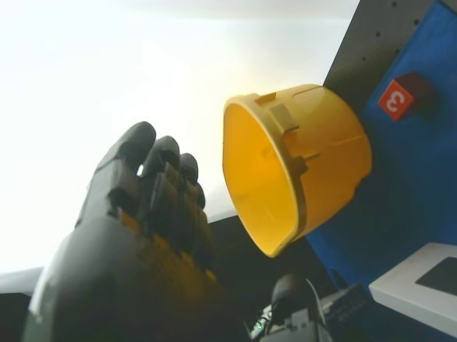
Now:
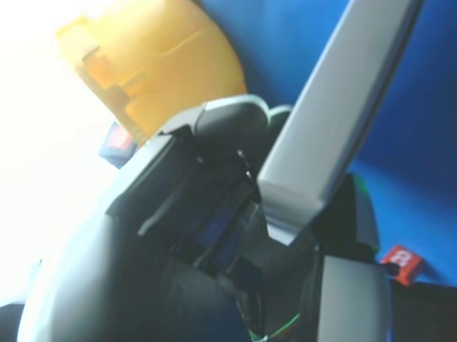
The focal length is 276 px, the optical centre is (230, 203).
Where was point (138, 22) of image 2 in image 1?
[319, 115]
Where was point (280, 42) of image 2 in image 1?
[428, 166]
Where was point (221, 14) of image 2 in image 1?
[377, 128]
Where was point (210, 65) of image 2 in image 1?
[357, 161]
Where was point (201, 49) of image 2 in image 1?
[356, 148]
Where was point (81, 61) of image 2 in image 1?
[282, 132]
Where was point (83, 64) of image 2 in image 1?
[282, 134]
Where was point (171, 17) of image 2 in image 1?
[341, 118]
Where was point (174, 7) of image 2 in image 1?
[343, 111]
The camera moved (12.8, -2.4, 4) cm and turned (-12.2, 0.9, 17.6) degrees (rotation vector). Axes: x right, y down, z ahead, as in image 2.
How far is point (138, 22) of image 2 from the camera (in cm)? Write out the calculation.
In image 1: (319, 115)
Lens distortion: too large to triangulate
Depth by eye ≈ 22.3 cm
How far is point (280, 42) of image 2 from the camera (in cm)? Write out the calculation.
In image 1: (428, 166)
Lens distortion: too large to triangulate
Depth by eye ≈ 20.6 cm
